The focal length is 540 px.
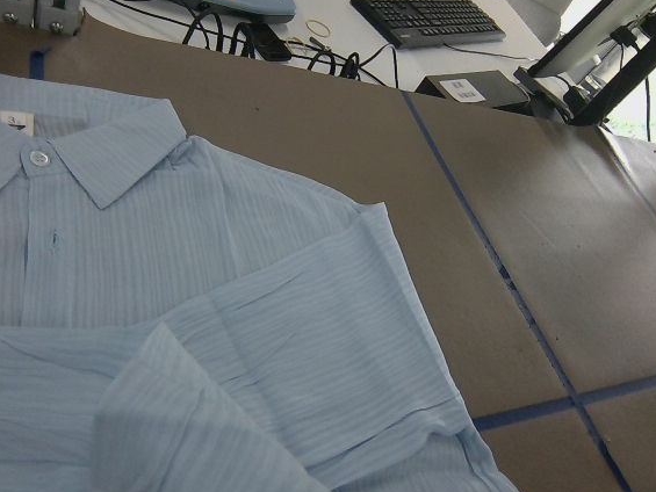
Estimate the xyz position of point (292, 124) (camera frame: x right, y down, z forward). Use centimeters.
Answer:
(-3.4, -11.6, 51.6)

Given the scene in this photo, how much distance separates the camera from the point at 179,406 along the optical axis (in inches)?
8.30

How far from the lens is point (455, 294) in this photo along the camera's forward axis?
1.560 ft

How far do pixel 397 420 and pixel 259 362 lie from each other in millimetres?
102

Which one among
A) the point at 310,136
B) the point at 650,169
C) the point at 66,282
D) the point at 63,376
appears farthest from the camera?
the point at 650,169

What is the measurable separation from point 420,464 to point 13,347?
25.2 cm

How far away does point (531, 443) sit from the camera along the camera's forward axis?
40.9cm

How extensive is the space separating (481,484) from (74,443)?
25.8 centimetres

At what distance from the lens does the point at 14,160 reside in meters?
0.349

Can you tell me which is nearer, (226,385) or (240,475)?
(240,475)

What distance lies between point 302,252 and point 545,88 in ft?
2.586

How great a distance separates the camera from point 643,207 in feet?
2.578

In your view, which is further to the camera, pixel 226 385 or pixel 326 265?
pixel 326 265

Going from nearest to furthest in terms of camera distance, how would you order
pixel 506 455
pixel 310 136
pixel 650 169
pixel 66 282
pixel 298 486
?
pixel 298 486
pixel 66 282
pixel 506 455
pixel 310 136
pixel 650 169

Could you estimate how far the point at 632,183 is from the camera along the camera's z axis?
2.693ft

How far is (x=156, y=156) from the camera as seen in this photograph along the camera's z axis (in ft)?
1.342

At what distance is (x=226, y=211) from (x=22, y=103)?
0.163 m

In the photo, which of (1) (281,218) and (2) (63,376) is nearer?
(2) (63,376)

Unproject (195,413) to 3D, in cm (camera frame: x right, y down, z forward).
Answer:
(-5.1, 6.5, 20.7)

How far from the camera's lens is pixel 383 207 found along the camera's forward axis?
0.487 meters

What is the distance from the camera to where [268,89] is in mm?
533

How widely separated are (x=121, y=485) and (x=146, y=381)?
41 millimetres

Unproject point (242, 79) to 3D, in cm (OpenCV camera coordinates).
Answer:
(-8.3, -16.2, 52.3)
